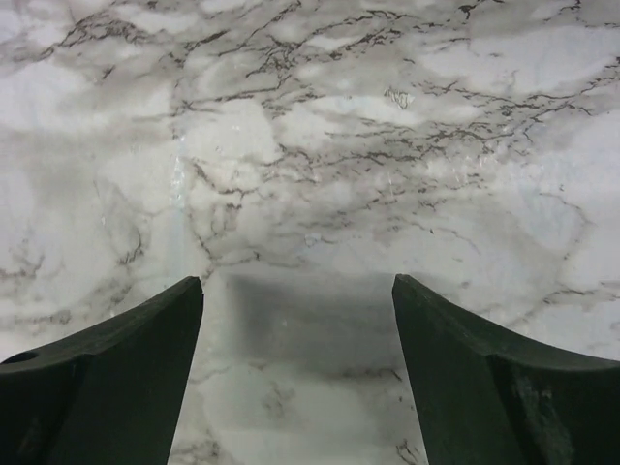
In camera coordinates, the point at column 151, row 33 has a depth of 16.9 cm.
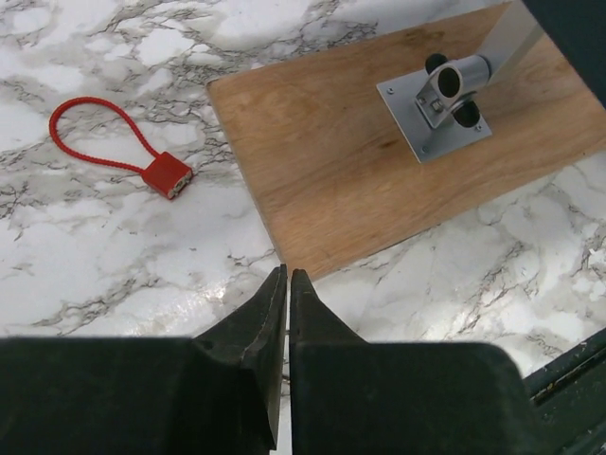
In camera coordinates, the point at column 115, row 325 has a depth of 30.7 cm.
